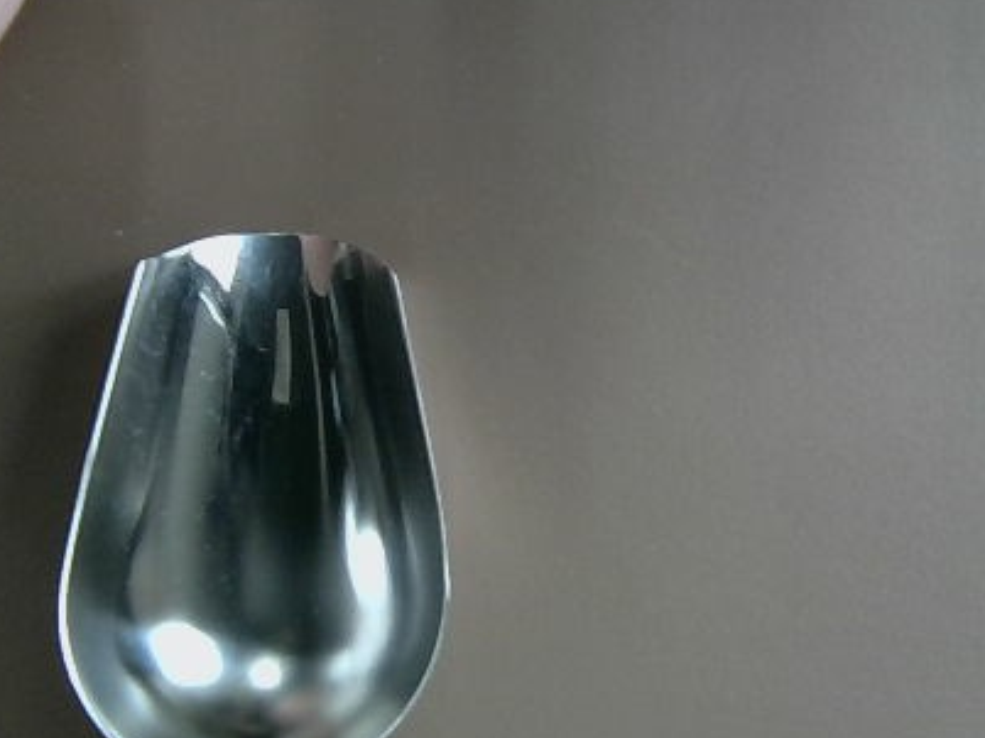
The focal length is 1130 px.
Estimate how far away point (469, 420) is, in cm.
33.5
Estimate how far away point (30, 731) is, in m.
0.326
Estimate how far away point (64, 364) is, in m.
0.325
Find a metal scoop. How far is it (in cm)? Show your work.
Pixel: (251, 599)
Opposite edges: (65, 566), (437, 646)
Size in the image = sqrt((437 - 65)^2 + (646 - 566)^2) = 381 px
Real size: about 9.7 cm
Depth = focal length * real size / size in the image = 1130 * 9.7 / 381 = 28.8 cm
